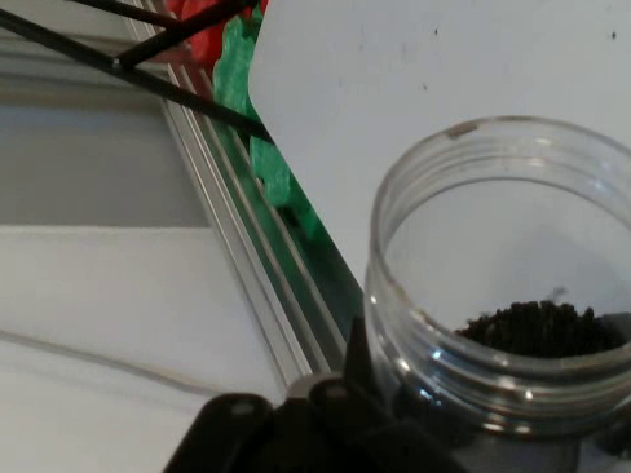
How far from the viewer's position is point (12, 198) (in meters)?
0.836

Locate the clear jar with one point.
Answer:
[529,275]

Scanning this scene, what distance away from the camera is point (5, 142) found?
2.967 ft

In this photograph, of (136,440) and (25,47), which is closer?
(136,440)

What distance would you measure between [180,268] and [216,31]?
0.321 metres

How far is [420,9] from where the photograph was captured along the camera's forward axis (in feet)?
1.682

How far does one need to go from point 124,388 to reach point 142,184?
1.013 feet

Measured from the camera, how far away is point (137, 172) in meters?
0.940

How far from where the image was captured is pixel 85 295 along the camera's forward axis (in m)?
0.758

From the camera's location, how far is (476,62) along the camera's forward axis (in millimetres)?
464

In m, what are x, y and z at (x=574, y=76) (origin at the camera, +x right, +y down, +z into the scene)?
(0.133, -0.082, 0.396)

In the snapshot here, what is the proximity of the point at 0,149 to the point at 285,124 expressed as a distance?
38.6 centimetres

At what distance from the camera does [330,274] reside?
806 mm

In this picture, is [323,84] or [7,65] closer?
[323,84]

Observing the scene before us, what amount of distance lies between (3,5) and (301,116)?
56.3 centimetres

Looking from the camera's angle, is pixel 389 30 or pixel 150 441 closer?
pixel 389 30

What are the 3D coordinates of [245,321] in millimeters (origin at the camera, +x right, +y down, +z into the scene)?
(-70, 85, 786)

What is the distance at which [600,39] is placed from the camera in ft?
1.254
